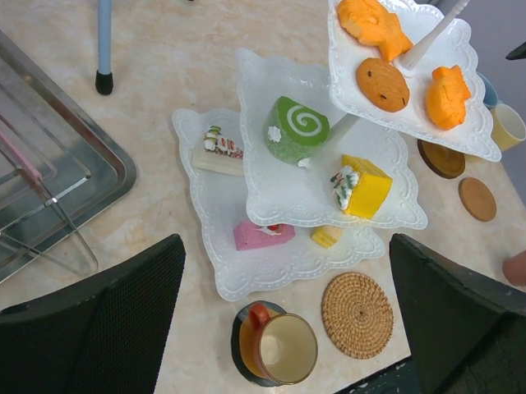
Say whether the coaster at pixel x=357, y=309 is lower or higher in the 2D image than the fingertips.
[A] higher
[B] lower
B
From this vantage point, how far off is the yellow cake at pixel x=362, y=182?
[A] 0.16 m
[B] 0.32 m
B
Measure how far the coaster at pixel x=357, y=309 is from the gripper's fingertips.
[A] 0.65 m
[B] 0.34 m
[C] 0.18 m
B
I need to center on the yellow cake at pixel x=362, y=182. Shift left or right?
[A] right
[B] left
A
